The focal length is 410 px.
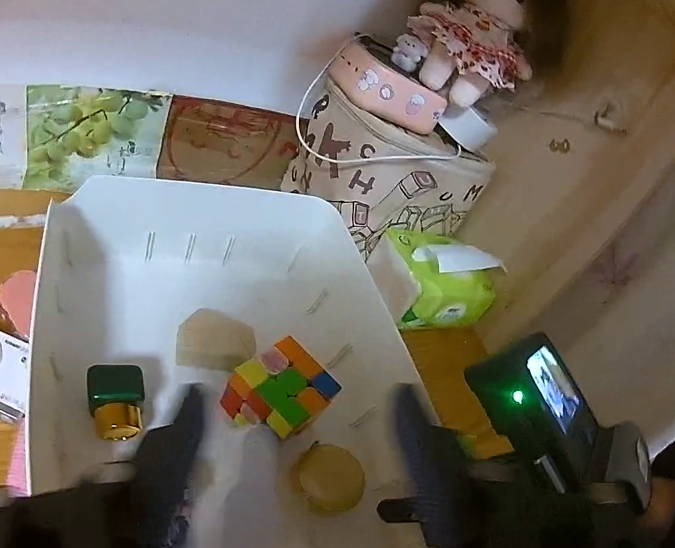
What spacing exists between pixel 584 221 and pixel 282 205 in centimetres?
30.7

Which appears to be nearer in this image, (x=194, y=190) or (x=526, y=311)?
(x=194, y=190)

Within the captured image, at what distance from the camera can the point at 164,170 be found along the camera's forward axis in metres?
0.428

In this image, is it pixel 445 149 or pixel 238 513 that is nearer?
pixel 238 513

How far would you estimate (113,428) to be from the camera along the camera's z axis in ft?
0.686

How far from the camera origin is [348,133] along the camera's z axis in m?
0.374

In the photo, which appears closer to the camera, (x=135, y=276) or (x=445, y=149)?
(x=135, y=276)

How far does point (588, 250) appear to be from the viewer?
366mm

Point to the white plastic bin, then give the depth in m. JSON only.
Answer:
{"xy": [189, 217], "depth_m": 0.326}

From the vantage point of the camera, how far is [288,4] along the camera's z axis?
0.341 metres

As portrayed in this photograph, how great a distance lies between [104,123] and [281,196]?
208 millimetres

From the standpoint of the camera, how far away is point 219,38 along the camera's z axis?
342 mm

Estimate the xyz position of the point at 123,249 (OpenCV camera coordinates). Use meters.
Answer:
(-0.184, -0.022, 0.318)

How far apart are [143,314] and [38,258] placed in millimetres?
114

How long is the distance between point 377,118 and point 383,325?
0.619 ft

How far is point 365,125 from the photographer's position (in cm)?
35.6

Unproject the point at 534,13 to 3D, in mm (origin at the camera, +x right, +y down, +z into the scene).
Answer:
(209, -266, 321)

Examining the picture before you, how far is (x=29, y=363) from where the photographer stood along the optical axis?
153 mm
